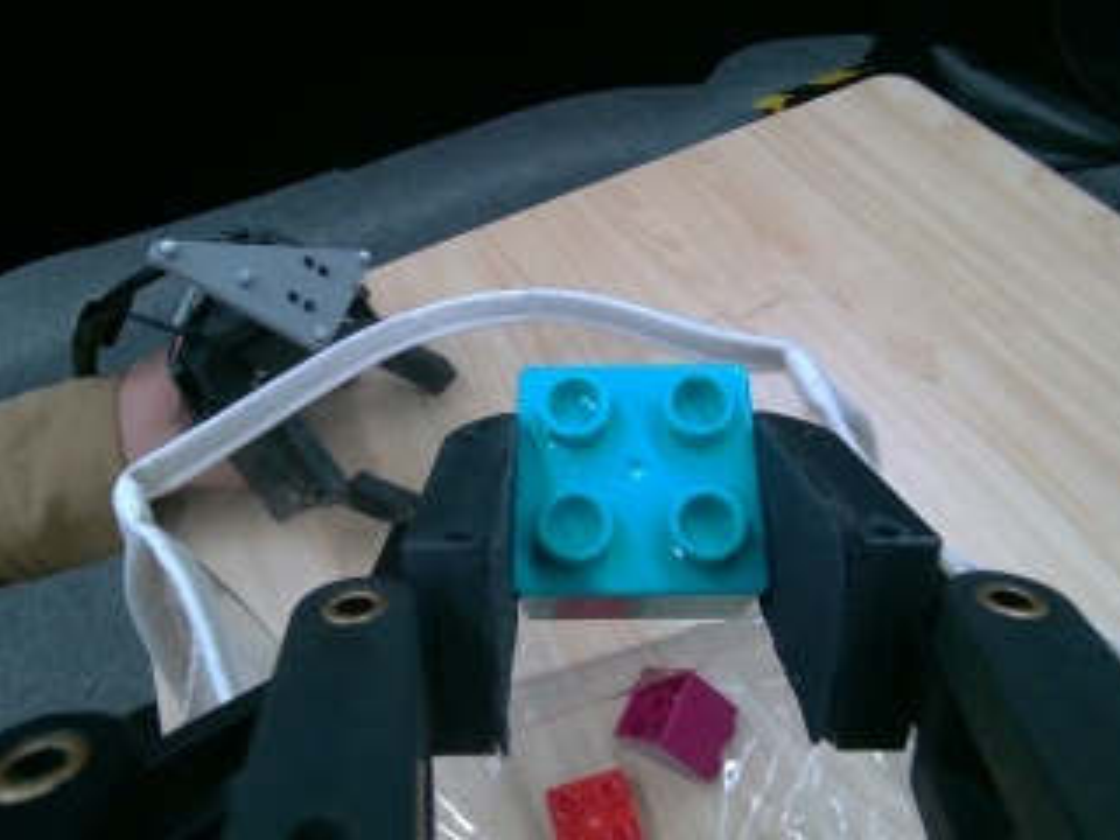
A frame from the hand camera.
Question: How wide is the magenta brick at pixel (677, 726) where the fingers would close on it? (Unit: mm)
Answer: About 41 millimeters.

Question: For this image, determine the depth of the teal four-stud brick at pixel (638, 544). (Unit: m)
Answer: Maybe 0.096 meters.

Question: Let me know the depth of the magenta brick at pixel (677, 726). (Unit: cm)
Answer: I'd say 28.7 centimeters.

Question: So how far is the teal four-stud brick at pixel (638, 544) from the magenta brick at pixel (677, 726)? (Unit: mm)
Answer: The distance is about 218 millimeters.

